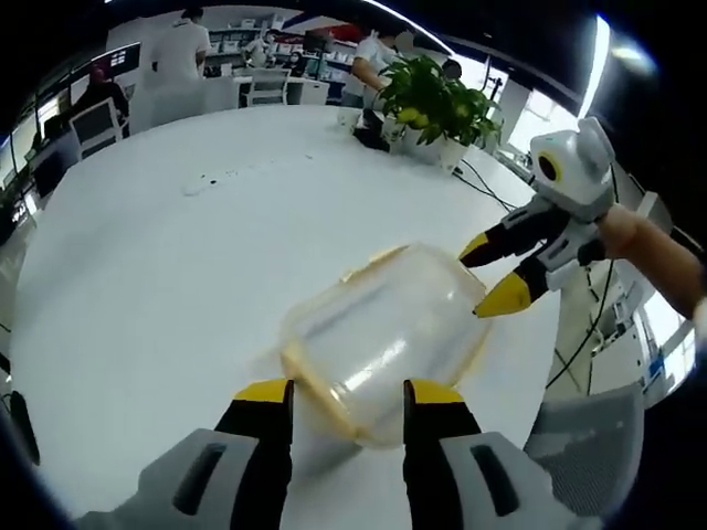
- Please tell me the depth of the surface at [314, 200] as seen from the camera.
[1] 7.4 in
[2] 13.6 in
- 2
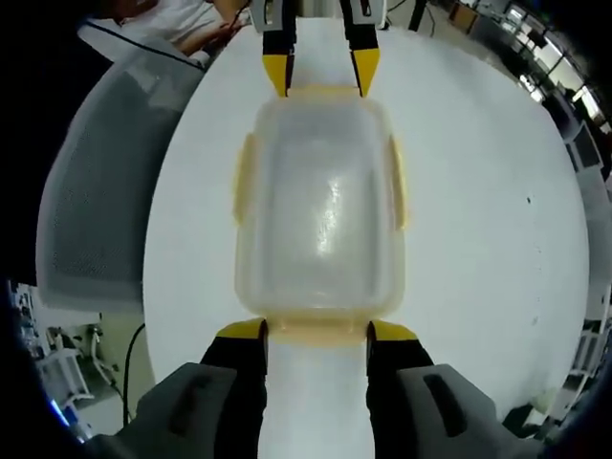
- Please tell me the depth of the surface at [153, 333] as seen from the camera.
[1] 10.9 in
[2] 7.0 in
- 2
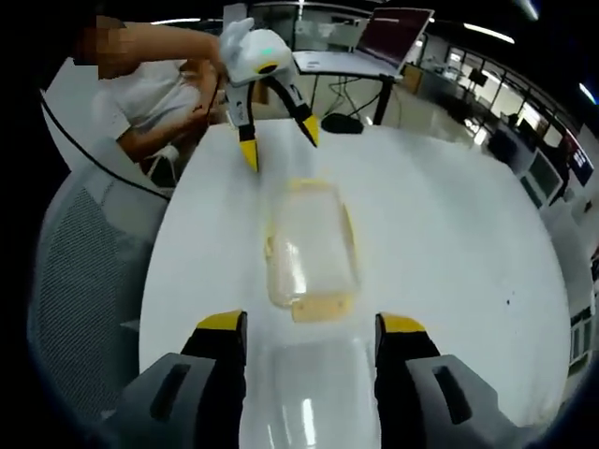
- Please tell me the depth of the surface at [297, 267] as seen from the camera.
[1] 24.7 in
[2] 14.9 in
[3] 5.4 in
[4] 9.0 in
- 4
